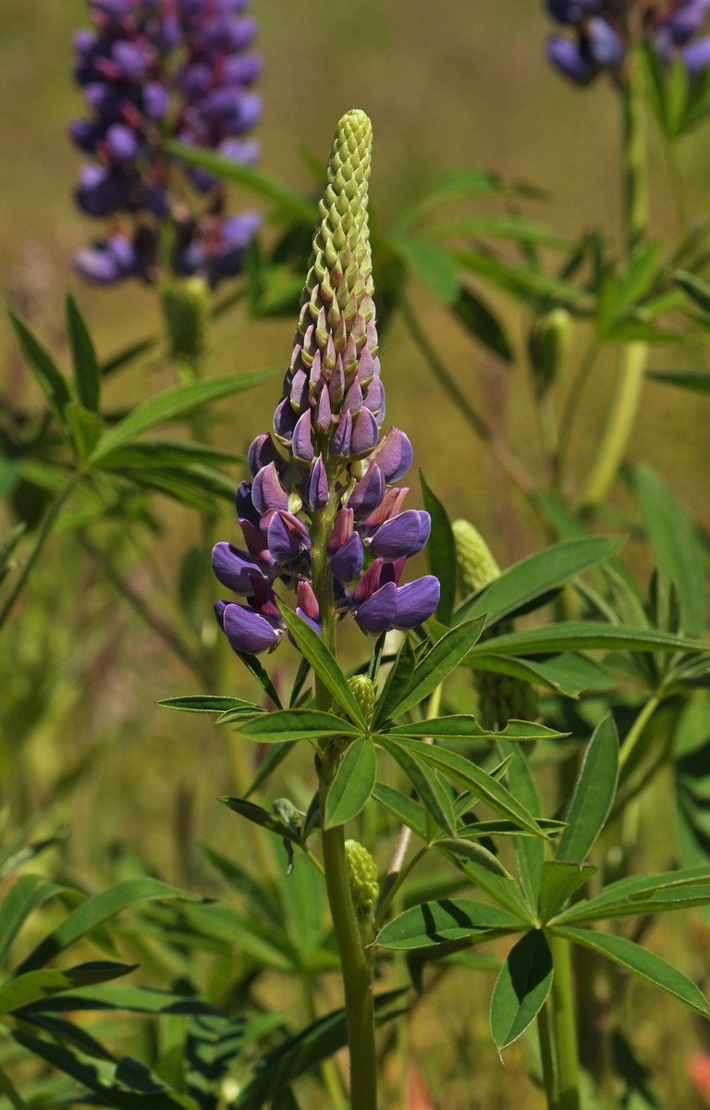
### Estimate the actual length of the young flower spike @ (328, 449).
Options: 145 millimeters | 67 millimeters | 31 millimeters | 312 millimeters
145 millimeters

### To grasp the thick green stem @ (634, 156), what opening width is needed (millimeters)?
10 millimeters.

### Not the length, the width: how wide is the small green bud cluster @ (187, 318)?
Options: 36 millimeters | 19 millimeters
19 millimeters

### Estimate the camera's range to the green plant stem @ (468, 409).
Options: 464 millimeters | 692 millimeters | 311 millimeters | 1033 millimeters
692 millimeters

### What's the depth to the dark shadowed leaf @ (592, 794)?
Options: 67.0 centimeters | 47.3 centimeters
47.3 centimeters

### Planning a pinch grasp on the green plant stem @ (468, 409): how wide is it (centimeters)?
0.6 centimeters.

